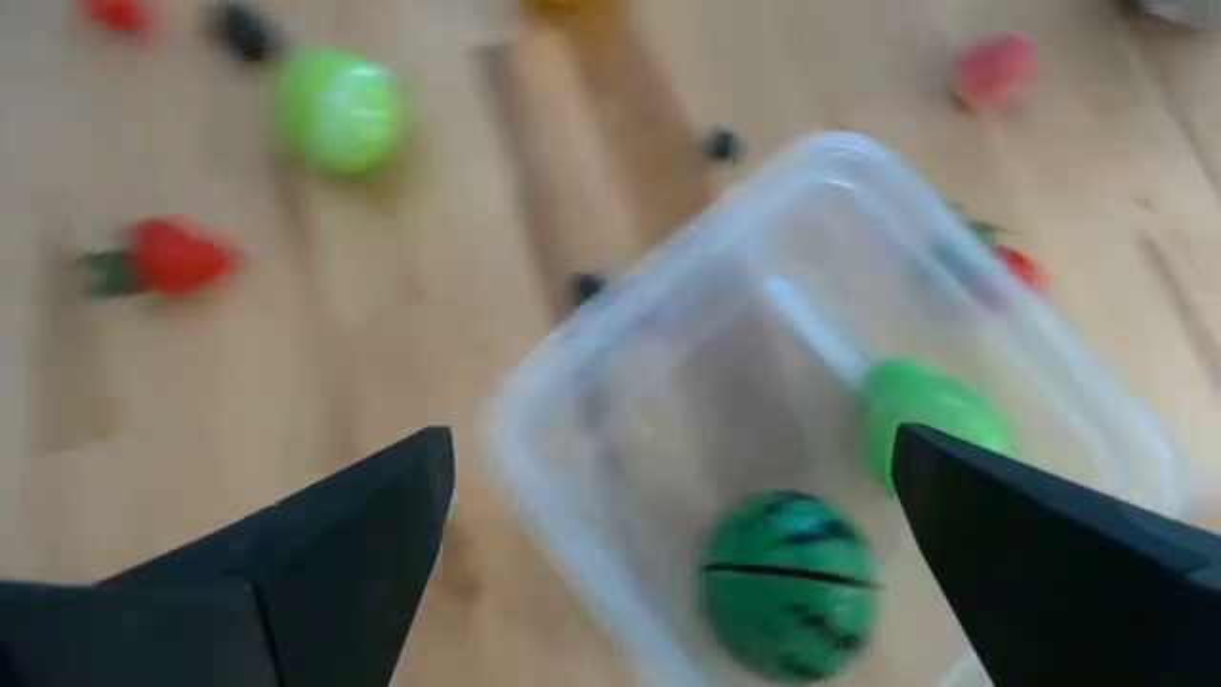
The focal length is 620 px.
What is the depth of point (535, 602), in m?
0.243
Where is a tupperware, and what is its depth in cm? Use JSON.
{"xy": [630, 399], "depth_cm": 26.0}
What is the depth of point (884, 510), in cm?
25.3
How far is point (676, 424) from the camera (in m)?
0.258
